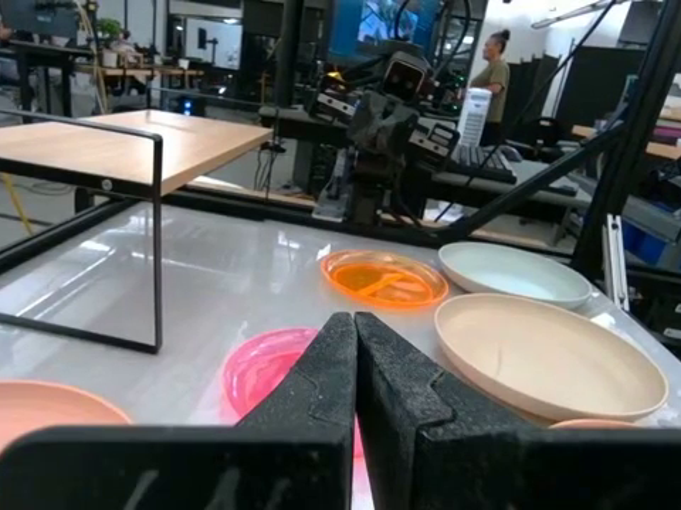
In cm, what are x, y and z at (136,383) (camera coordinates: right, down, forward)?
(-15.4, 9.7, 33.5)

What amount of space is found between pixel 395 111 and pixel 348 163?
0.661 ft

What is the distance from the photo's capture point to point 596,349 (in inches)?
18.76

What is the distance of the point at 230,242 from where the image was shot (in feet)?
2.069

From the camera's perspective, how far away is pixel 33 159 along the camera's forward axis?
0.318 m

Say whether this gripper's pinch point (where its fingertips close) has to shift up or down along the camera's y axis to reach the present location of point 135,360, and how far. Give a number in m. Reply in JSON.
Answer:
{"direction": "down", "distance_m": 0.065}

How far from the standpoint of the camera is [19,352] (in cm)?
34.1

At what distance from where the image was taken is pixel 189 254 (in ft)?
1.875

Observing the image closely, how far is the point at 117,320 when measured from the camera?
407 millimetres

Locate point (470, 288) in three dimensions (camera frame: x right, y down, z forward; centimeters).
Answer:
(16.0, 4.2, 58.3)

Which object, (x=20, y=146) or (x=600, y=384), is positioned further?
(x=600, y=384)

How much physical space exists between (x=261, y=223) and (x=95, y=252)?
0.265 metres

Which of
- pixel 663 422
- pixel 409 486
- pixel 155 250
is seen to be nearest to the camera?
pixel 409 486

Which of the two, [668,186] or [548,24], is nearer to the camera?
[668,186]

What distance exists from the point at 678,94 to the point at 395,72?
248.3 centimetres

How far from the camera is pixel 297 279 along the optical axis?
0.556 m

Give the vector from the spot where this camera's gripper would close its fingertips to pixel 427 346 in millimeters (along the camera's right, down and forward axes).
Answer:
(82, 70, 348)

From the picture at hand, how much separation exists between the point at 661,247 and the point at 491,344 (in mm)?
2193

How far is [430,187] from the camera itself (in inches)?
41.26

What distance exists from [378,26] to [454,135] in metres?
0.560

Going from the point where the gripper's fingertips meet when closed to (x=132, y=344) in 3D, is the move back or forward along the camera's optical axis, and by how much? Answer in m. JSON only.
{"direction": "forward", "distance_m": 0.260}

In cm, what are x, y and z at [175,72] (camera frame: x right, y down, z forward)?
(-144.8, -159.4, 393.2)

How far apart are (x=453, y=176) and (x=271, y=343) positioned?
77.5 cm

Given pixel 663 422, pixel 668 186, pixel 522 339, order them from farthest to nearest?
pixel 668 186
pixel 522 339
pixel 663 422

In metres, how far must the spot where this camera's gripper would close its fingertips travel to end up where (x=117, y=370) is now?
0.300

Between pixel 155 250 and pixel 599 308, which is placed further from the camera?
pixel 599 308

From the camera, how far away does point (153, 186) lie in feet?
1.015
